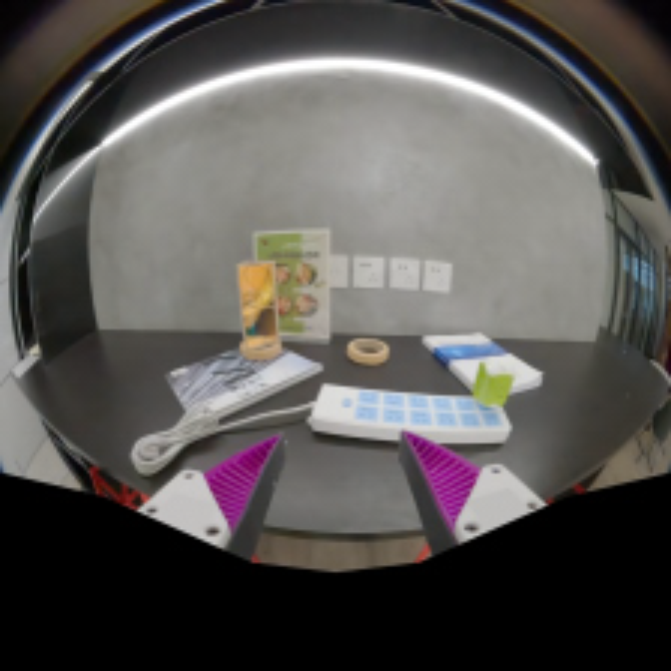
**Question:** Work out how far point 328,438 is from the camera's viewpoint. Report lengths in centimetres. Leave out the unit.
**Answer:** 38.1

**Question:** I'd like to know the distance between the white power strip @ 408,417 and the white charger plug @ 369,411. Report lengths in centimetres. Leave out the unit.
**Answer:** 6.1

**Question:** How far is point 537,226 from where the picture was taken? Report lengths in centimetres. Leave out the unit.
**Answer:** 62.9

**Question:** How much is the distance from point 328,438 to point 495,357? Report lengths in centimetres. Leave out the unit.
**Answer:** 48.6

